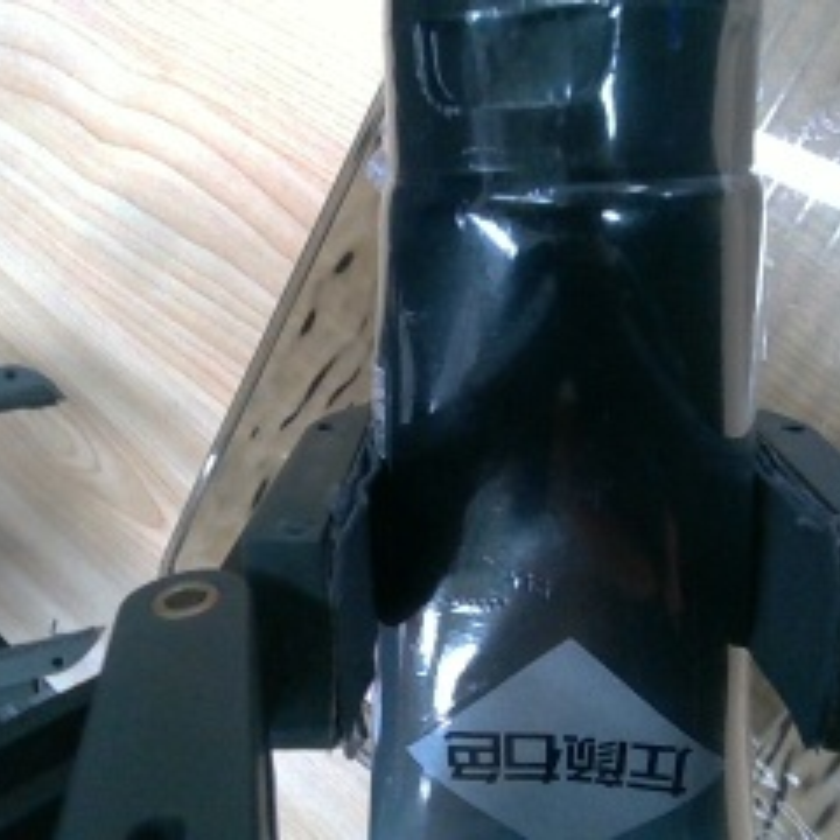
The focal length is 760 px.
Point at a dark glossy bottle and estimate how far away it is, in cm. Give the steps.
Position in the image: (568, 337)
Endpoints: (379, 413), (747, 426)
Span in the image = √((747 − 379)² + (426 − 413)²) = 368 px
Real span ≈ 3.9 cm
Distance from the camera = focal length × real span / span in the image = 760 × 3.9 / 368 = 8.1 cm
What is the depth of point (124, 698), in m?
0.06
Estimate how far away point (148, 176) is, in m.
0.27
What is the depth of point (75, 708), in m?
0.06
